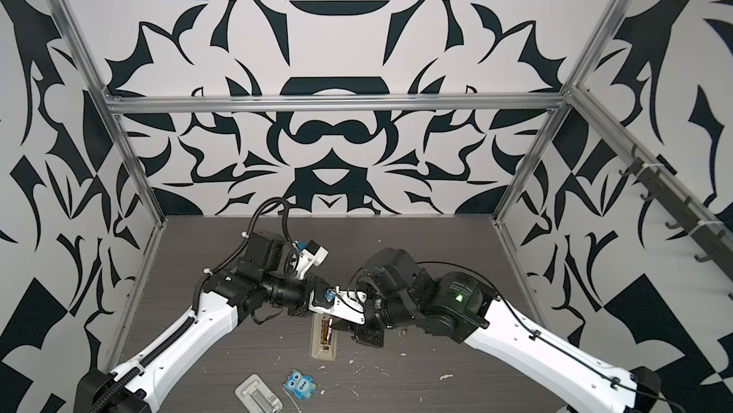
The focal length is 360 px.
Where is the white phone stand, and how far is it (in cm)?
(263, 405), 82.1 cm
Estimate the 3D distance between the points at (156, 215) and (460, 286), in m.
1.075
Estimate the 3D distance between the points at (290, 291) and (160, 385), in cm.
27.1
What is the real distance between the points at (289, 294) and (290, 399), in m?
0.330
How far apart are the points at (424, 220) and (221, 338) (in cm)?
91.6
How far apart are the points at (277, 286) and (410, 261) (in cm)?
25.4
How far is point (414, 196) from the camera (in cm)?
121.6
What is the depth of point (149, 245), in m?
1.226
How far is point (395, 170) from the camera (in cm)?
114.0
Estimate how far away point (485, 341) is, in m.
0.448
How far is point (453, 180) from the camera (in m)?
1.172
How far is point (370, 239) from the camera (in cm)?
117.1
